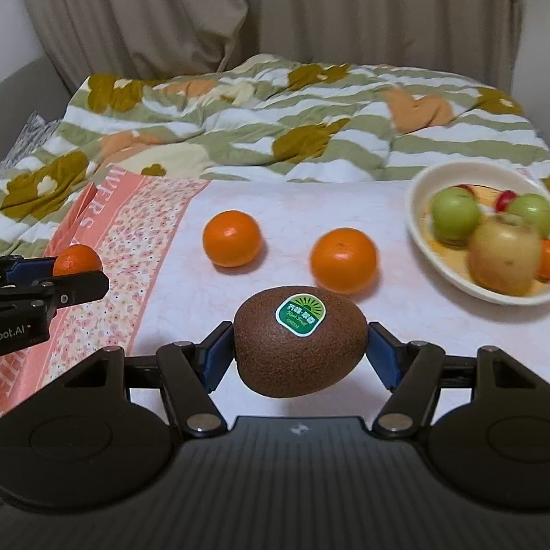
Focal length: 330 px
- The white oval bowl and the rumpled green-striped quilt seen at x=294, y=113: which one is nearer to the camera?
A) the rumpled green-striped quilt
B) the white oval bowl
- B
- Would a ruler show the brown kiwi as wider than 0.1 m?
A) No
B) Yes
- A
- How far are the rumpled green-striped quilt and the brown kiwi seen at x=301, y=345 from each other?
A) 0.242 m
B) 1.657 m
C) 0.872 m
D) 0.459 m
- C
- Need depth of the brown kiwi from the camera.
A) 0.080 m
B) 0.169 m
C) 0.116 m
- C
